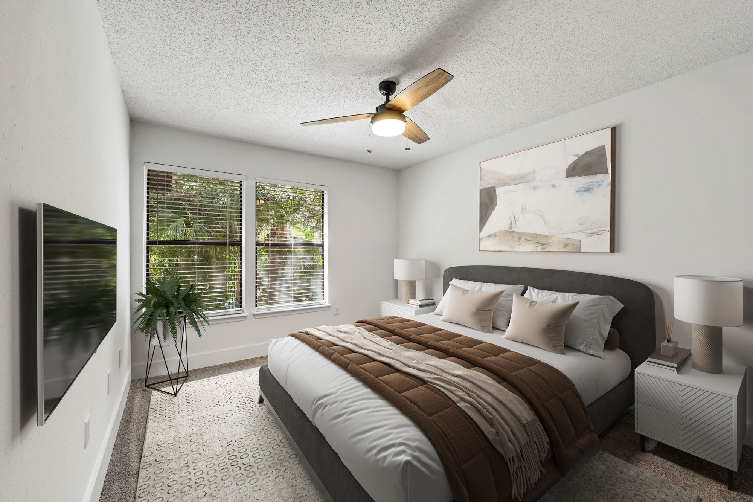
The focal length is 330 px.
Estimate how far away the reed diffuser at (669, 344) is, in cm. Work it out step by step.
Edge pixels: (671, 321), (668, 356)
True size ≈ 24.3 cm
Apparent size = √((671 - 668)² + (356 - 321)²) = 35 px
Depth = focal length · true size / apparent size = 330 · 24.3 / 35 = 229.1 cm
